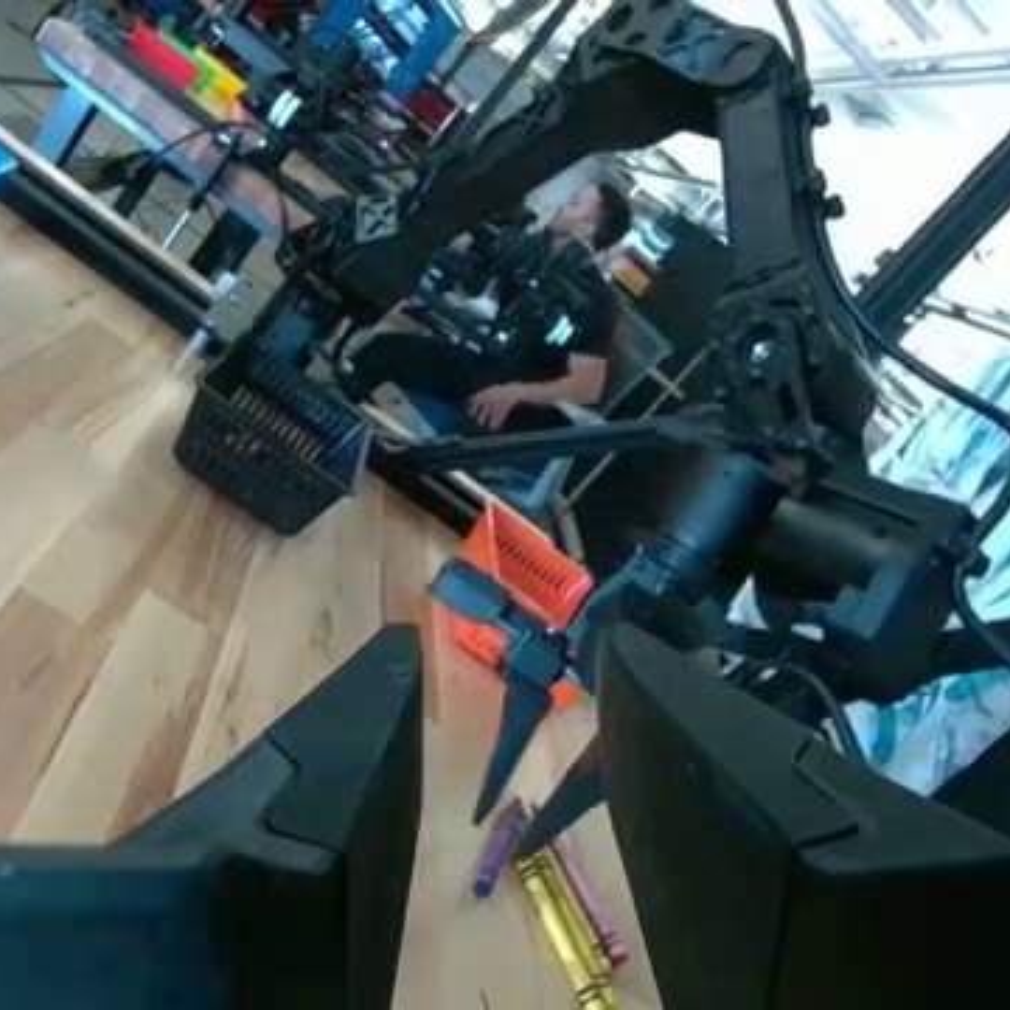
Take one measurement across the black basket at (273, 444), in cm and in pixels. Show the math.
Actual size ≈ 10.6 cm
Edges: (196, 391), (351, 492)
Size in the image = sqrt((351 - 196)^2 + (492 - 391)^2) = 185 px
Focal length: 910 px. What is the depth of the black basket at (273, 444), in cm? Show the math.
Depth = focal length * actual size / size in the image = 910 * 10.6 / 185 = 52.1 cm
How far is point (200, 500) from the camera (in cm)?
52.4
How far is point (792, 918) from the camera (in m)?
0.06
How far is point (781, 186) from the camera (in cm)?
45.3
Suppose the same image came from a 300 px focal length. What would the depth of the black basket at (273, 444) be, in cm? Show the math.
Depth = focal length * actual size / size in the image = 300 * 10.6 / 185 = 17.2 cm
